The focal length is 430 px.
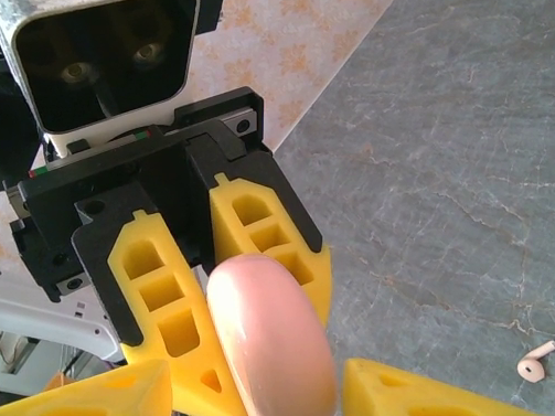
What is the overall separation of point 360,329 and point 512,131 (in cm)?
23.7

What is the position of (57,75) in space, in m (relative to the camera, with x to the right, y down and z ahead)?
(-0.050, -0.030, 0.096)

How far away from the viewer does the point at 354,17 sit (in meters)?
0.716

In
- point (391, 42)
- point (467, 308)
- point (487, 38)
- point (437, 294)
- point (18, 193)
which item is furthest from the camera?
point (391, 42)

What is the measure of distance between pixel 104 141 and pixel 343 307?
14.53 inches

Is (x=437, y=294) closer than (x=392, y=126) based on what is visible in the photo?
Yes

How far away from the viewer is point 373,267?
0.460 metres

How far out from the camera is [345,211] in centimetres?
52.7

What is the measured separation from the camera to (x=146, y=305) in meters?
0.116

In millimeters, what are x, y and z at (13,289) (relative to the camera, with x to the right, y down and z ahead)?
(-287, 89, 451)

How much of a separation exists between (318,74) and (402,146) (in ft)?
0.986

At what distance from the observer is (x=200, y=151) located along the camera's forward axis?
0.465 feet

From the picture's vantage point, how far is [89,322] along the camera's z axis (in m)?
0.490

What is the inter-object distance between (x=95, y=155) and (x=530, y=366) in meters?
0.320

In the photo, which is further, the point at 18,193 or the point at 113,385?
the point at 18,193

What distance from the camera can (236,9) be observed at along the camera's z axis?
2.131ft

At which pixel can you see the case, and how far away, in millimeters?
(273, 347), 95 millimeters

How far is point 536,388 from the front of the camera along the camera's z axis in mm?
310
